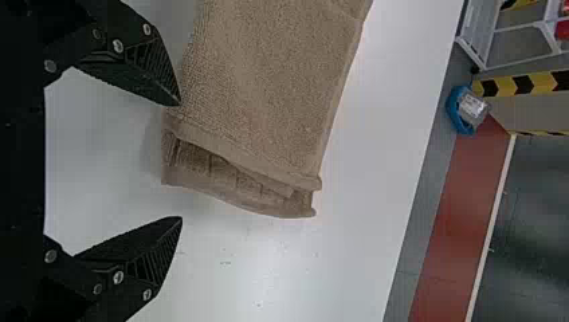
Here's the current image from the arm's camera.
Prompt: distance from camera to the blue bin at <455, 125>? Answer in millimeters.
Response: 1967 mm.

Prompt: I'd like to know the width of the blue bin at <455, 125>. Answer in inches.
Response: 11.3 in.

